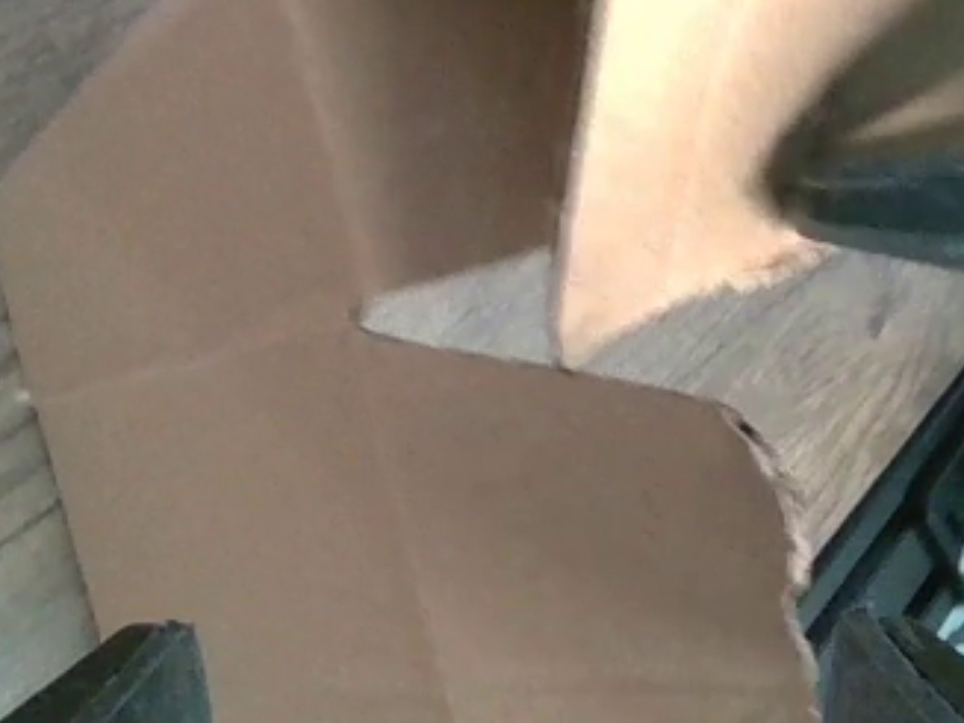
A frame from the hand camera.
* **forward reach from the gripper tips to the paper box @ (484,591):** 3.1 cm
